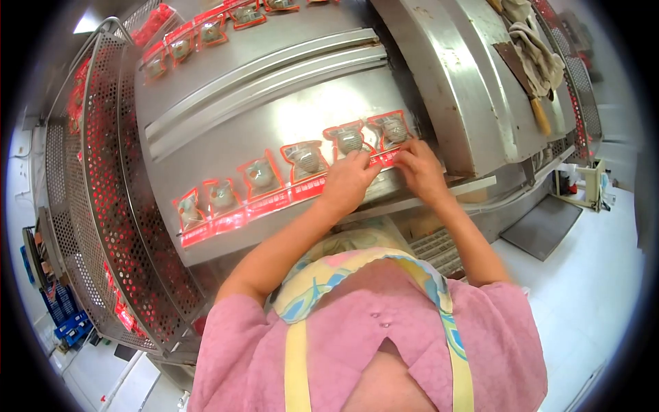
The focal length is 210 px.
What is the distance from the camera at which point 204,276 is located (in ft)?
2.26

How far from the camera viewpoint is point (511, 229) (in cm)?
137.8

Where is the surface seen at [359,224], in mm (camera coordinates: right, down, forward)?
(76, 62, 549)

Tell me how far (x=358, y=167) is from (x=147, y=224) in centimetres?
65.8

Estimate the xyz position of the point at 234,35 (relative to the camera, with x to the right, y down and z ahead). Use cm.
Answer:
(-24.3, -41.5, 36.7)

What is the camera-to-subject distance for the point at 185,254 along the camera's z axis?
0.45m

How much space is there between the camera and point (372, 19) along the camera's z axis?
0.37m

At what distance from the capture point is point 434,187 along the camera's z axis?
0.33 metres

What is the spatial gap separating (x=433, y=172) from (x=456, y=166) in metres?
0.06

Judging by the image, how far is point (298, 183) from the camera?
0.41 m

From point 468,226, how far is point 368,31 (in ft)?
1.48

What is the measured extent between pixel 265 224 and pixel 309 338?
0.36m

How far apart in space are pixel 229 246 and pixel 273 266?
0.25 meters

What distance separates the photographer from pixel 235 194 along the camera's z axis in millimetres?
414

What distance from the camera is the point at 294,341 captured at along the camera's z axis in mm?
160

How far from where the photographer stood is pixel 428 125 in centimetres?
42.7

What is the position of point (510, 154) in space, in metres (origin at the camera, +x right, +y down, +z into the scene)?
(0.340, -0.088, 0.284)
